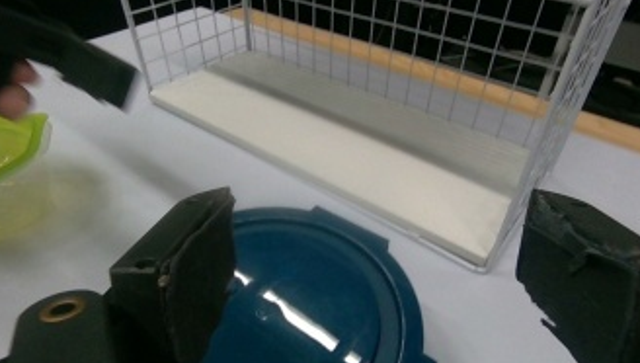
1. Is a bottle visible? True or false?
False.
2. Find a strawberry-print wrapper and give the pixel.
No strawberry-print wrapper visible.
3. Locate any container with one point.
(303, 322)
